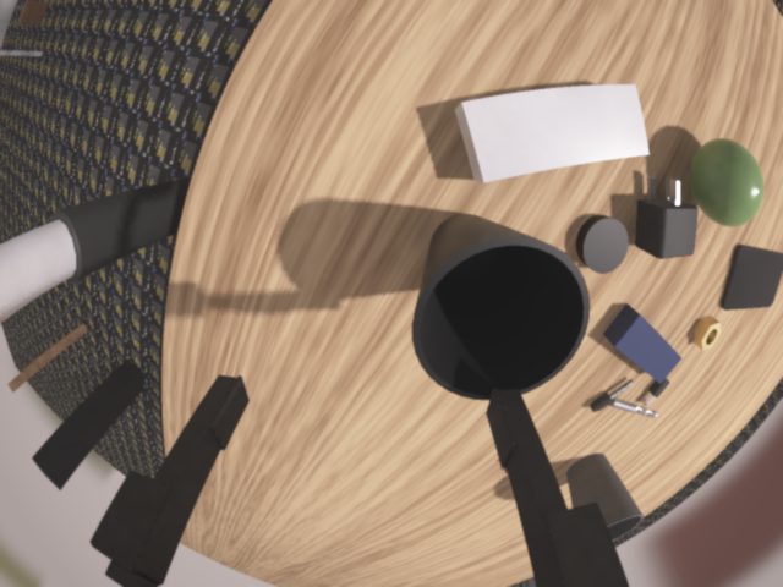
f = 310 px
Prompt: Would a move to the left bring the gripper in line with the block @ column 551, row 129?
Options: No | Yes
Response: No

Prompt: Determine the lateral and vertical displacement of the end effector required to align it with the cap @ column 602, row 243 in the gripper's frame.
Options: right by 16.2 cm and down by 4.7 cm | left by 16.2 cm and down by 4.7 cm | right by 16.2 cm and up by 4.7 cm | left by 16.2 cm and up by 4.7 cm
Response: right by 16.2 cm and up by 4.7 cm

Prompt: How far should the hand move laterally to line up with the block @ column 641, row 344?
Options: right by 22.8 cm | left by 22.8 cm
Response: right by 22.8 cm

